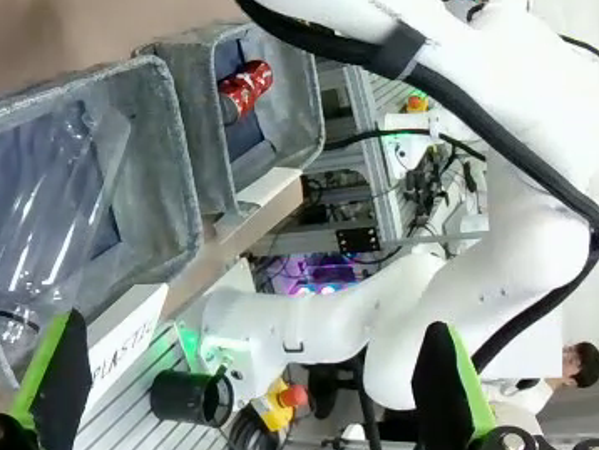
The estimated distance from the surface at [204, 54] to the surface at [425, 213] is 177.5 cm.
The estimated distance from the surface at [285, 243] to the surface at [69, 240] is 166.8 cm.
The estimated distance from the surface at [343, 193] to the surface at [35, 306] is 173.9 cm.
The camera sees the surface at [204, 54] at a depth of 64.2 cm.
